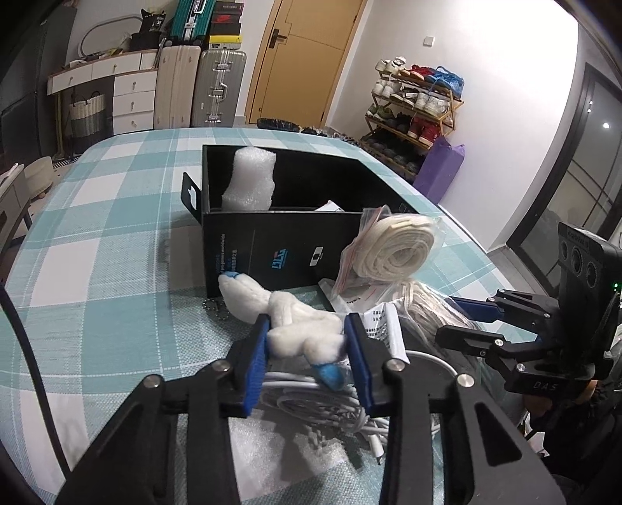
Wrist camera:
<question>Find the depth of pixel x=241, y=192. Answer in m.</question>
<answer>0.145</answer>
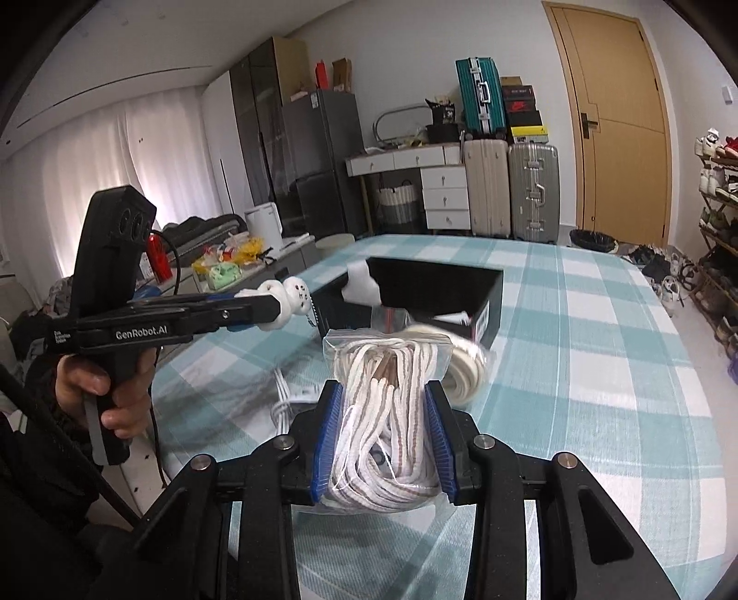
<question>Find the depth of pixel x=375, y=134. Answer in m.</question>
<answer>2.166</answer>
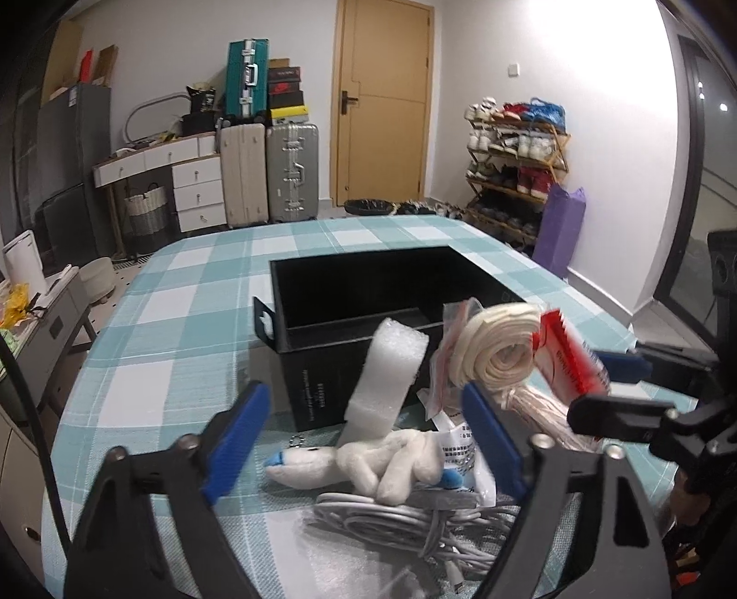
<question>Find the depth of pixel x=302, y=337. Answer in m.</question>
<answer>0.254</answer>
